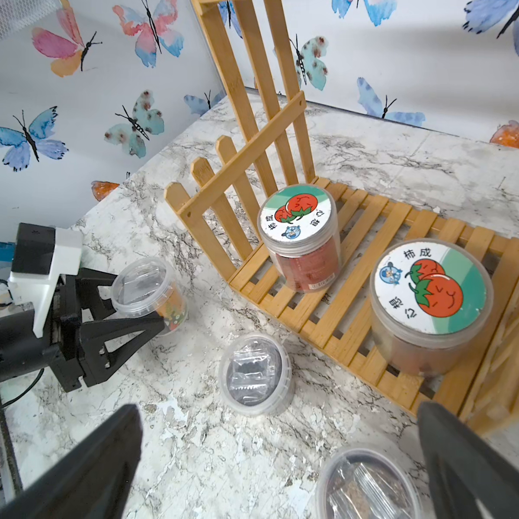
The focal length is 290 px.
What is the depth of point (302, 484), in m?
0.264
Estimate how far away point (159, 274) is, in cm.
31.9
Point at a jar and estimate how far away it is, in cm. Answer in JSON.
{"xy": [430, 287], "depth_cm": 21.9}
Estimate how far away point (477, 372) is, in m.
0.259
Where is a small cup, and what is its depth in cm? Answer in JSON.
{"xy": [145, 287], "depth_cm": 31.5}
